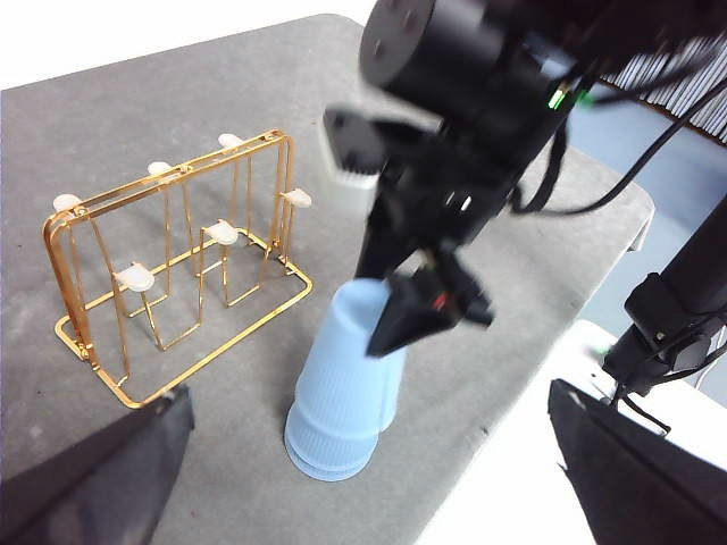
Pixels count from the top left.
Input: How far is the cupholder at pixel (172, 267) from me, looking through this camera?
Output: 585 mm.
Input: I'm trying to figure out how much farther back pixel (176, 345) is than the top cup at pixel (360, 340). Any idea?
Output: 176 mm.
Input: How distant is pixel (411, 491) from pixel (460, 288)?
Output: 256 mm.
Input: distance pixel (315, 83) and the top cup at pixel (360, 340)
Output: 716 mm.
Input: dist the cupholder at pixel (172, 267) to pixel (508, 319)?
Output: 406 mm.
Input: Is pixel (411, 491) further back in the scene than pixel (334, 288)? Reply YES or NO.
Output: NO.
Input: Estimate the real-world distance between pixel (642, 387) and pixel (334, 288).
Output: 373 mm.
